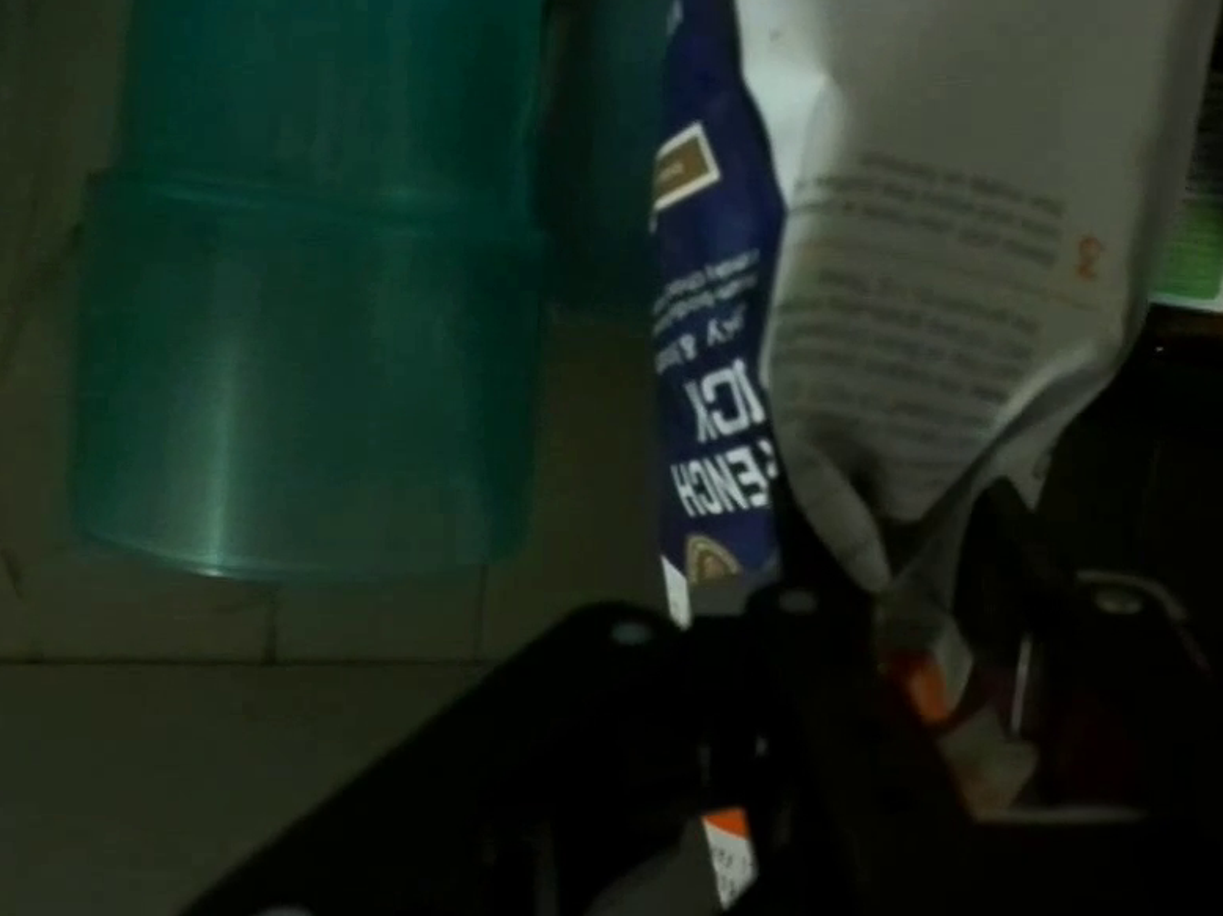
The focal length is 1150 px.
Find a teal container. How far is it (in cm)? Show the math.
Location: (310, 234)
Edges: (89, 206), (533, 226)
Apparent span = √((533 − 89)² + (226 − 206)²) = 444 px
Physical span ≈ 8.0 cm
Depth = focal length × physical span ÷ apparent span = 1150 × 8.0 ÷ 444 = 20.7 cm
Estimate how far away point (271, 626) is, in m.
0.438
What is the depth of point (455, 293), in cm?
21.4
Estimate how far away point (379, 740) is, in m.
0.406
